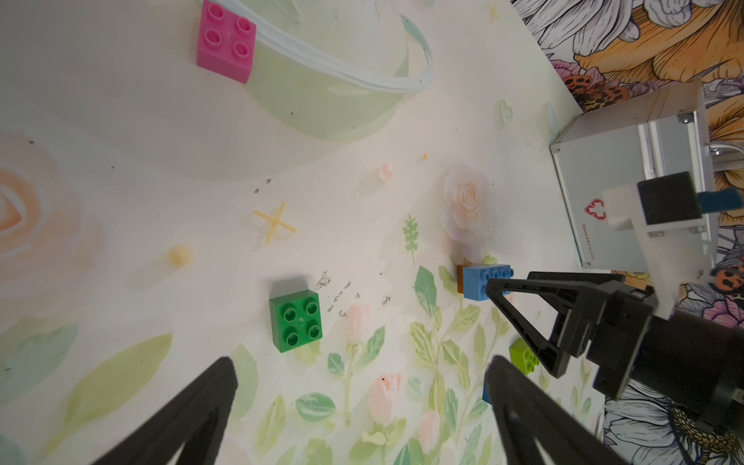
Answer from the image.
Give me the fingertip distance to the green brick. Answer in mm. Number only.
Answer:
102
